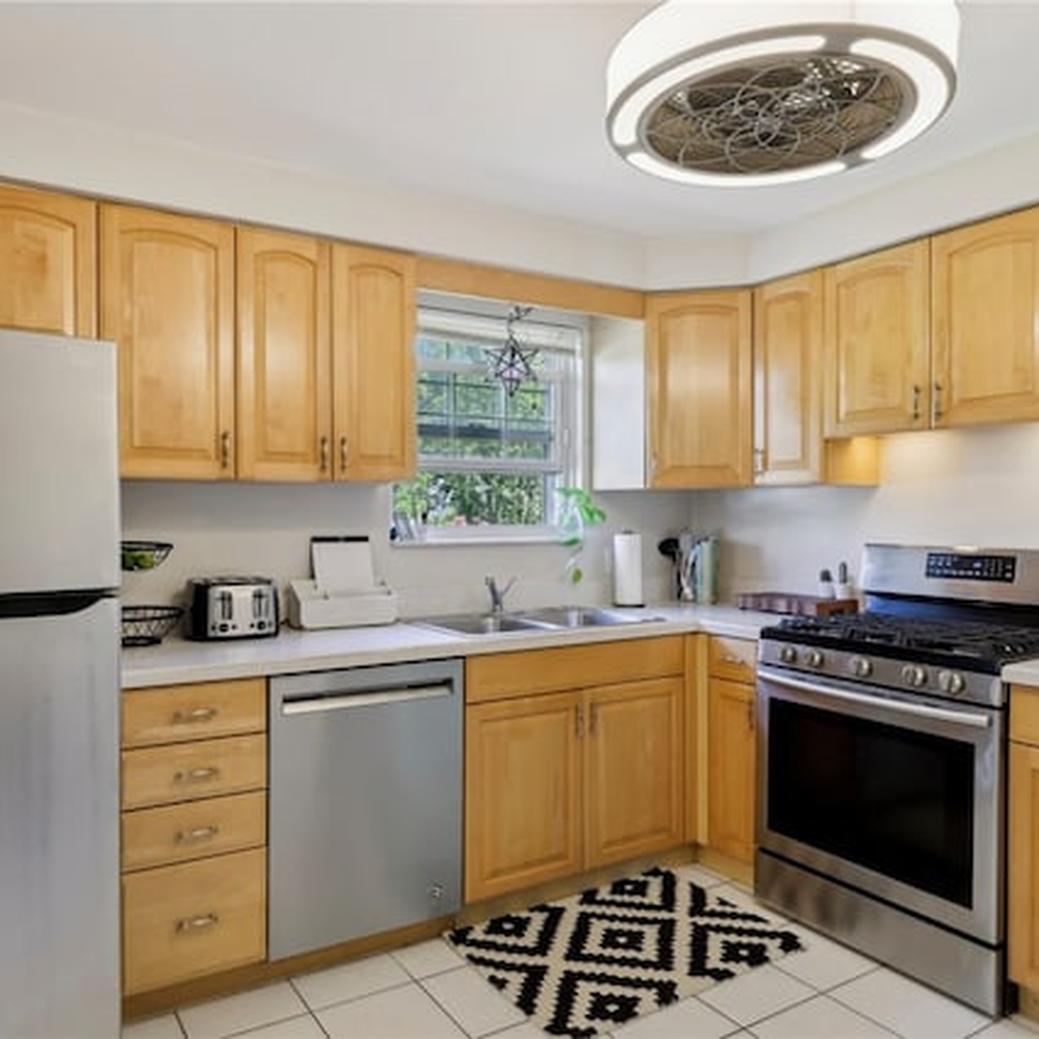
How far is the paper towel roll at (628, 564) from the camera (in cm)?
363.9
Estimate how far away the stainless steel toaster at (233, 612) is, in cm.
267.8
